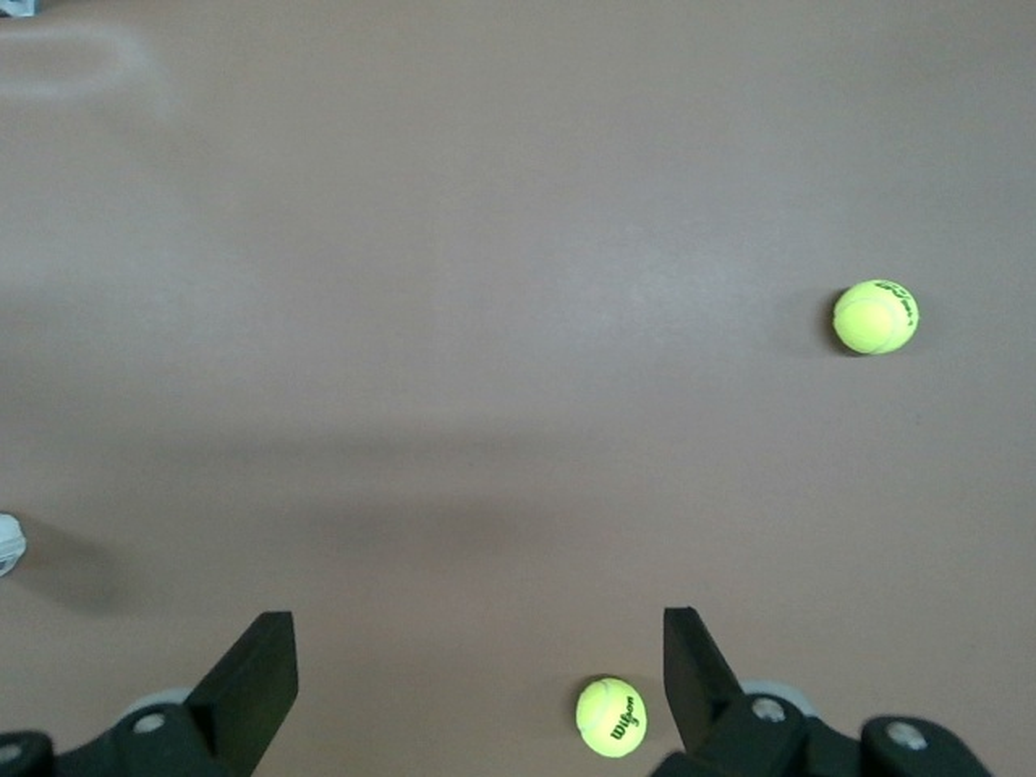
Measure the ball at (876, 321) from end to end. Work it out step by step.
Real size ≈ 6.5 cm
Edges: (876, 280), (876, 353)
Size in the image = 353 − 280 = 73 px
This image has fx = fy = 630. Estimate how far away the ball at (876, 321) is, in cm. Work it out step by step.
Depth = focal length × real size / size in the image = 630 × 6.5 / 73 = 56.1 cm
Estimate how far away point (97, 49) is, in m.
0.633
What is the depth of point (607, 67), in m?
0.598
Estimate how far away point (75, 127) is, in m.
0.641
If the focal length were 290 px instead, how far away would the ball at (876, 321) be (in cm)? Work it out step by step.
Depth = focal length × real size / size in the image = 290 × 6.5 / 73 = 25.8 cm
